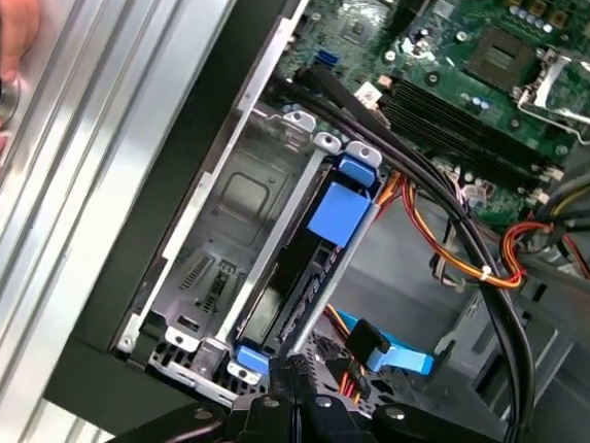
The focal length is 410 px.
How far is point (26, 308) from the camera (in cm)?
37.3
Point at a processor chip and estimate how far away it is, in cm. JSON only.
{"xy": [502, 57], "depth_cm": 31.7}
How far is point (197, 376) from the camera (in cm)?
19.3
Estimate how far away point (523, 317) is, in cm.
28.7
